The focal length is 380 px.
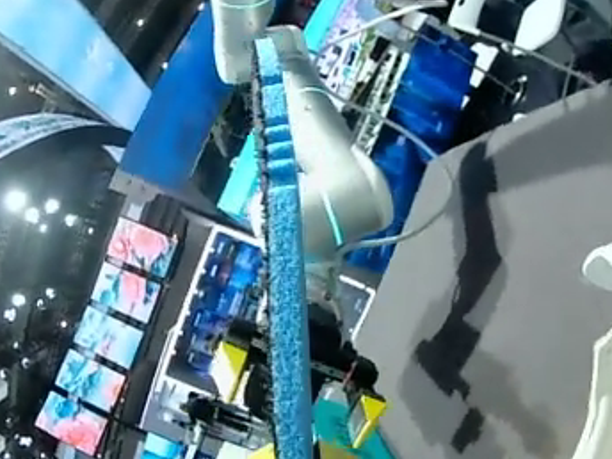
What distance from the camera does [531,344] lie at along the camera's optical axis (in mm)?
348

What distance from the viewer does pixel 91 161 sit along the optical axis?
5.391 m

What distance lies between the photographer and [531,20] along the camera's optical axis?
51.94 inches

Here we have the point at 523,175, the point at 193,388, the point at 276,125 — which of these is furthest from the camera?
the point at 193,388

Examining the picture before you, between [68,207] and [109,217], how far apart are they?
1.186 m

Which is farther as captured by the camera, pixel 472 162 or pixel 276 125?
pixel 472 162

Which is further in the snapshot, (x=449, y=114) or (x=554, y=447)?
(x=449, y=114)

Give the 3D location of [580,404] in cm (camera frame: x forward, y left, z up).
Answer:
(24.2, -24.7, -14.3)

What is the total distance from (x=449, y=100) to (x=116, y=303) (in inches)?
241.33

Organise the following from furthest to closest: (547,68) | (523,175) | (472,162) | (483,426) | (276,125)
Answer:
(547,68), (472,162), (523,175), (483,426), (276,125)

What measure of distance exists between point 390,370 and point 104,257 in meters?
6.820

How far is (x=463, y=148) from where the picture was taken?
783mm

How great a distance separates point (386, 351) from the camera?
715 mm

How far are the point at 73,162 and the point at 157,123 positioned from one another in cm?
375.7

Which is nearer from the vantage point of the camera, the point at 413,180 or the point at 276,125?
the point at 276,125

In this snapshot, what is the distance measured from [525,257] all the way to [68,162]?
5.995 metres

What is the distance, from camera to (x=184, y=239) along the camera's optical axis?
253.24 inches

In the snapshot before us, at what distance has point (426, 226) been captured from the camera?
0.765 m

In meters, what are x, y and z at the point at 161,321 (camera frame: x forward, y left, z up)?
(6.219, 2.599, -1.540)

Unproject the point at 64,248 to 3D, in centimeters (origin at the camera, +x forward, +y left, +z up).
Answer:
(553.0, 412.7, -11.9)

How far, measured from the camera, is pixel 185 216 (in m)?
6.448

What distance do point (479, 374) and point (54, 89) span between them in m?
5.633

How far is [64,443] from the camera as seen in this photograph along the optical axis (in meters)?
5.198
